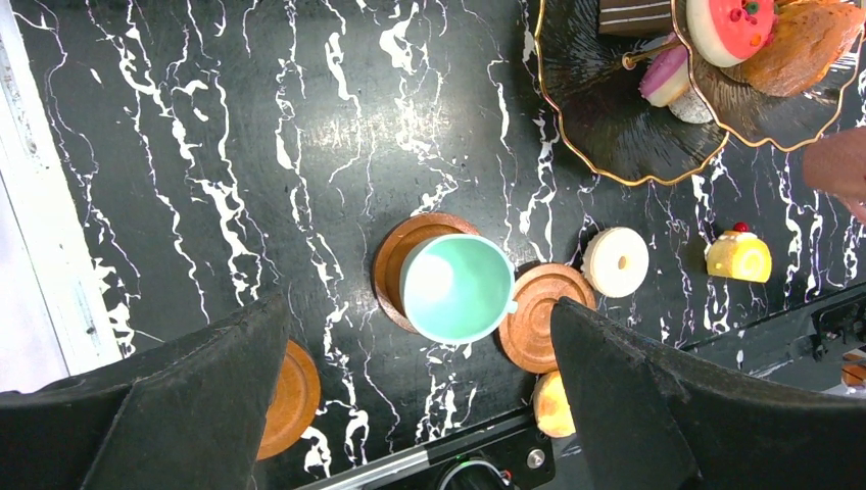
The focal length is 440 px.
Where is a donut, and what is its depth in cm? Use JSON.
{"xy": [615, 267], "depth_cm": 42.7}
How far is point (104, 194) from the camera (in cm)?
31.5
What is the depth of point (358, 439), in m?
0.397
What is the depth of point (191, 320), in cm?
34.3
